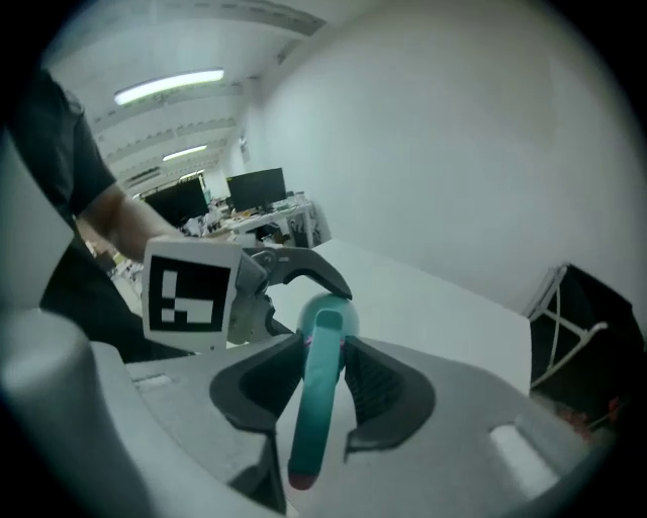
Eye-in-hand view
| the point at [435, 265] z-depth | 1.016 m |
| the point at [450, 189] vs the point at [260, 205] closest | the point at [450, 189] |
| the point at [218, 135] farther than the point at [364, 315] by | 2.531 m |
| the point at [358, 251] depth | 0.624 m |
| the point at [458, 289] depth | 0.378 m |
